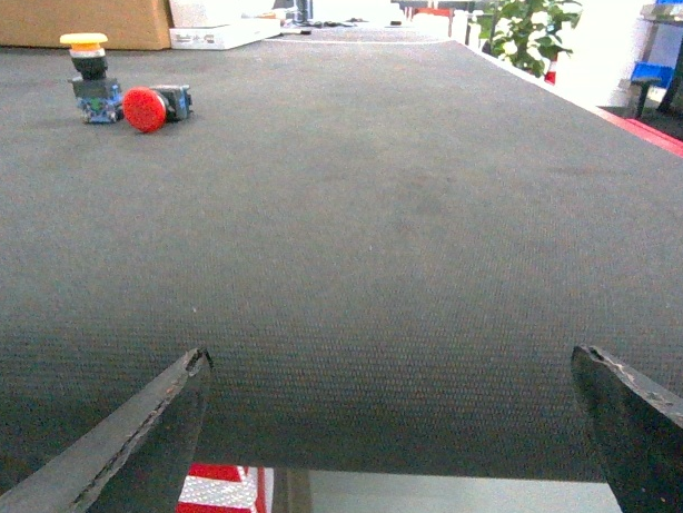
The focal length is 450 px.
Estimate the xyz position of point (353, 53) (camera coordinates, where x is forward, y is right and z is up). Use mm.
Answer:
(1060, 27, 476)

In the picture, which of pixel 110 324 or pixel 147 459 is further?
pixel 110 324

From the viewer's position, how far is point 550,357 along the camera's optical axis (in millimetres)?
186

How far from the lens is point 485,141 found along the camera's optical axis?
41.5 centimetres

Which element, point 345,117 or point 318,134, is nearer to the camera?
point 318,134

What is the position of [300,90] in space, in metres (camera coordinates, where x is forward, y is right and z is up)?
(0.631, -0.057, 0.232)

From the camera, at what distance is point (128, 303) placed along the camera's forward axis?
0.667ft

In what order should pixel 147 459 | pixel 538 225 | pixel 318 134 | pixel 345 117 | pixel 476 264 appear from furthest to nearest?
pixel 345 117
pixel 318 134
pixel 538 225
pixel 476 264
pixel 147 459

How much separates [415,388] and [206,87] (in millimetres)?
594

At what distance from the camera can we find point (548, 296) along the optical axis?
0.206 meters

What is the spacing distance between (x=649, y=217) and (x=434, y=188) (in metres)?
0.133

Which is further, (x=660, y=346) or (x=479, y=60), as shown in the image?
(x=479, y=60)

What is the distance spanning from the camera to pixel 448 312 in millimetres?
199

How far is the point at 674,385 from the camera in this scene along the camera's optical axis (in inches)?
7.07

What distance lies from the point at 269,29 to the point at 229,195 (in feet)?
4.423

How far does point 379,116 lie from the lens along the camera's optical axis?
0.503 m

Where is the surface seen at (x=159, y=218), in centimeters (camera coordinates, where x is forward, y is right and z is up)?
(26.8, -10.8, 2.2)

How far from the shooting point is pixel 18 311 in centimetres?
20.1

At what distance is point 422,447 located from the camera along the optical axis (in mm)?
182

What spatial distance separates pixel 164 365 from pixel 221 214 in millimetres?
113

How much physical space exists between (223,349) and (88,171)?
22.5 centimetres

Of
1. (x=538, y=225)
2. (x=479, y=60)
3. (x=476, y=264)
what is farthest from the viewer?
(x=479, y=60)

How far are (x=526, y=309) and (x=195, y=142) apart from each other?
1.034 feet
